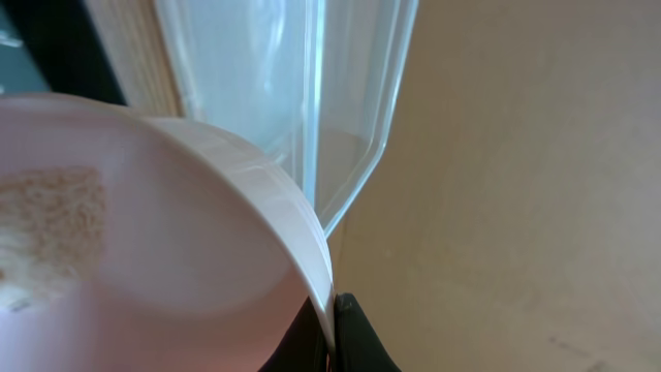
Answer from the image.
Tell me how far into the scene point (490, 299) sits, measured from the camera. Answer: Around 764 mm
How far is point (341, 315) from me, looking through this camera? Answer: Around 75 mm
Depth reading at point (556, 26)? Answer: Around 422 mm
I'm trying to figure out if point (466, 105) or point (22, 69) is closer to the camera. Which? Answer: Point (22, 69)
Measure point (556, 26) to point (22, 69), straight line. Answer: Around 526 mm
